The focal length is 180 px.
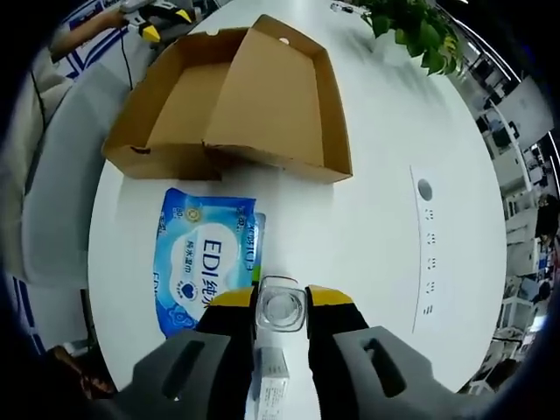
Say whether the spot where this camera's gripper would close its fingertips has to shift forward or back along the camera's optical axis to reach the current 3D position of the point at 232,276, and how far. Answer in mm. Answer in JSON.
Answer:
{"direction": "forward", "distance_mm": 40}

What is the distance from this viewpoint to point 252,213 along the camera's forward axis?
0.593 feet

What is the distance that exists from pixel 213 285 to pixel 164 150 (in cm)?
14.4

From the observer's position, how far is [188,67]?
28.6cm

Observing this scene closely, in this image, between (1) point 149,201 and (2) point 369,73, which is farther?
(2) point 369,73

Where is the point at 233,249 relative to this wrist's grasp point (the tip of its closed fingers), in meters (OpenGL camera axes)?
(-0.058, 0.013, -0.045)

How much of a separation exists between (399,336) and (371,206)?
21.9cm

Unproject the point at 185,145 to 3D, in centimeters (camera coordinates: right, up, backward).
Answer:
(-8.7, 5.6, -14.6)

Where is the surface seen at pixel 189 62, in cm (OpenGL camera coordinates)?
(-20.3, 32.0, -27.7)

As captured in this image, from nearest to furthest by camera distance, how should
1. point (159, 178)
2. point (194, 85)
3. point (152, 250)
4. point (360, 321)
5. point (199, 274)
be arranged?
1. point (360, 321)
2. point (199, 274)
3. point (152, 250)
4. point (159, 178)
5. point (194, 85)

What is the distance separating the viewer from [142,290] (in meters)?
0.185

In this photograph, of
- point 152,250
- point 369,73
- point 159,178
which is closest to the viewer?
point 152,250

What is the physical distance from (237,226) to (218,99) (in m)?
0.133

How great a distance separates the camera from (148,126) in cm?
22.9

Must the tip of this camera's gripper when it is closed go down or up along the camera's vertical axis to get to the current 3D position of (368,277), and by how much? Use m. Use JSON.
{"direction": "down", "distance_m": 0.039}

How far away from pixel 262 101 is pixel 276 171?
0.092 meters

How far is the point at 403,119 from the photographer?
29.5 cm

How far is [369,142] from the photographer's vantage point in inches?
10.50

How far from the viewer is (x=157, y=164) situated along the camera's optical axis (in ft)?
0.588

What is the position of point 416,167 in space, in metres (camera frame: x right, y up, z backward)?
(0.248, 0.072, -0.265)

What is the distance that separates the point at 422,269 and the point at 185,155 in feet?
1.184

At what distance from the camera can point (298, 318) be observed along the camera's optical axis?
89mm

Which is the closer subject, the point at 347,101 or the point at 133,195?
the point at 133,195

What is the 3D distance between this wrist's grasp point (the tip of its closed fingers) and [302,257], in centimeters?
8.9

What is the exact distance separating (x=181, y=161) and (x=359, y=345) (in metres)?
0.211

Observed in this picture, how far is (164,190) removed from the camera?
222 millimetres

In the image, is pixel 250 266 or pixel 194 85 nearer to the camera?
pixel 250 266
